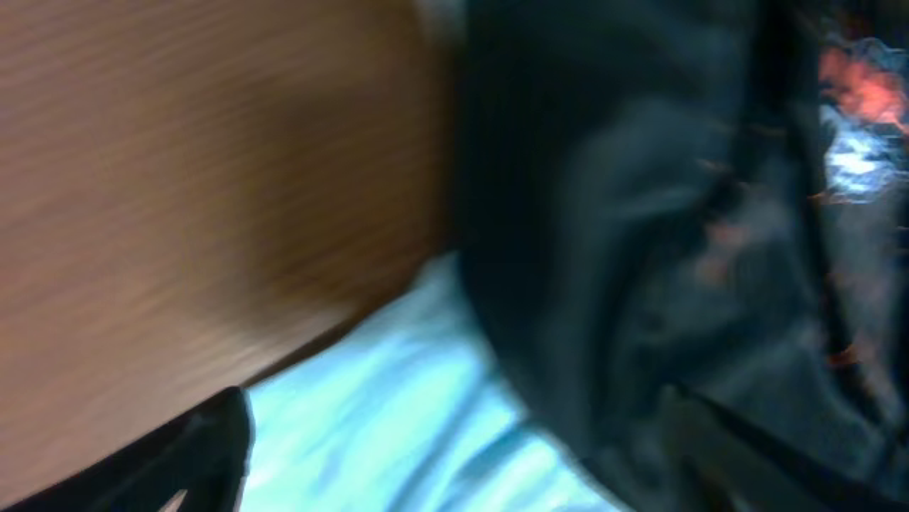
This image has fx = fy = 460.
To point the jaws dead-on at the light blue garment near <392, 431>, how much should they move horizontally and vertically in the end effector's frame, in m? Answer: Go 0.020 m to the left and 0.048 m down.
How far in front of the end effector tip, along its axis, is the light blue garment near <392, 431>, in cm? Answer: Looks like 4.5 cm.
